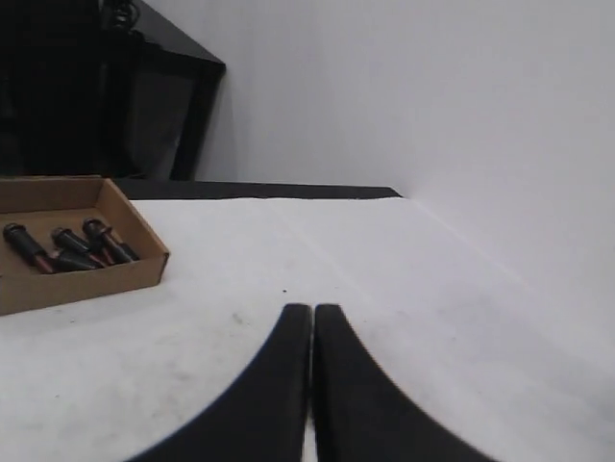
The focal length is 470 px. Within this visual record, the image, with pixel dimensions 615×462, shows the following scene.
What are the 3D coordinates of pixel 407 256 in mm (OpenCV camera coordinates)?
(159, 73, 755)

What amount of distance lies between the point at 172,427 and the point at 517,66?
70.3 cm

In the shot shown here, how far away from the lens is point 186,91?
1.62m

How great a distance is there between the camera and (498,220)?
0.82 m

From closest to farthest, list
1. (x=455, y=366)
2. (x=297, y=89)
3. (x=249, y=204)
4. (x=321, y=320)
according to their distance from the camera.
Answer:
(x=321, y=320)
(x=455, y=366)
(x=249, y=204)
(x=297, y=89)

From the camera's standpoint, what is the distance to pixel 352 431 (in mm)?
65

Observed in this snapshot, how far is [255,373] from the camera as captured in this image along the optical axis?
82 mm

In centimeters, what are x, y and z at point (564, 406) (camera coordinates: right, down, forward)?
(29.5, 22.6, 55.1)

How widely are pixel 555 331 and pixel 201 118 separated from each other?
1265mm

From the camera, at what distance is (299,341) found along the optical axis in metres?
0.09

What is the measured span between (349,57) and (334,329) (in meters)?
1.01

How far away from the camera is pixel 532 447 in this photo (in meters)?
0.47

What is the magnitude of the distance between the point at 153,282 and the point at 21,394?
163 millimetres

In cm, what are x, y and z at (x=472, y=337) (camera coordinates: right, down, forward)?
(21.1, 16.3, 61.3)

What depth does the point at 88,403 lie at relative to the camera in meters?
0.35

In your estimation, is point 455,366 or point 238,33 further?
point 238,33

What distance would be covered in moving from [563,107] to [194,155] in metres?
1.25

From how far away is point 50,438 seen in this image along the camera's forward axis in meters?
0.32

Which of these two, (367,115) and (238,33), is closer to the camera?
(367,115)

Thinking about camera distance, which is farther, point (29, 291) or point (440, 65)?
point (440, 65)

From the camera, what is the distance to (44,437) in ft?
1.05

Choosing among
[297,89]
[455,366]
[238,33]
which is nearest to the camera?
[455,366]

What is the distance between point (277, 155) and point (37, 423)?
3.321ft
